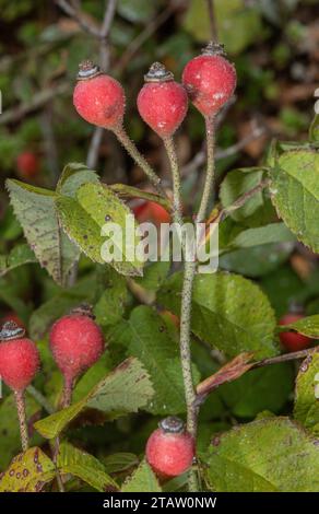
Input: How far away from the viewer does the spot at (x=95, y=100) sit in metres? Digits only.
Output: 0.312
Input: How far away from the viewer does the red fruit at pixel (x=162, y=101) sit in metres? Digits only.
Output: 0.309
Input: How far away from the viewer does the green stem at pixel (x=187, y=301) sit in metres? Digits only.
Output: 0.319
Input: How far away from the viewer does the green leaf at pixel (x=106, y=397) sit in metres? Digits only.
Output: 0.335
